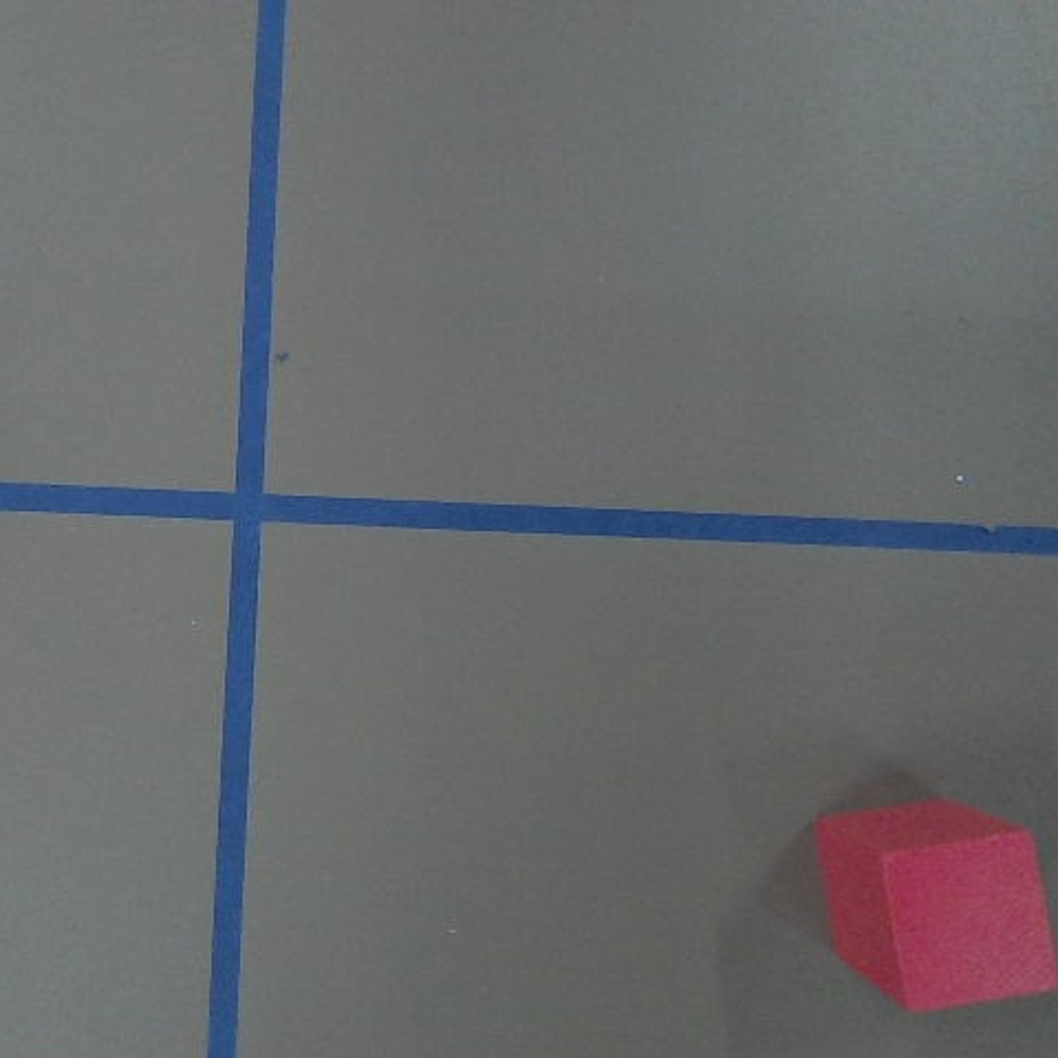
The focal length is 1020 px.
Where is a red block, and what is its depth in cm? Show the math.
Location: (937, 902)
Endpoints: (832, 921), (1040, 886)
Size in the image = √((1040 − 832)² + (921 − 886)²) = 211 px
True size ≈ 6.8 cm
Depth = focal length × true size / size in the image = 1020 × 6.8 / 211 = 32.9 cm
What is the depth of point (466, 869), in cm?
36.4
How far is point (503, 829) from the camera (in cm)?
36.4
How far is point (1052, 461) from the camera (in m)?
0.374
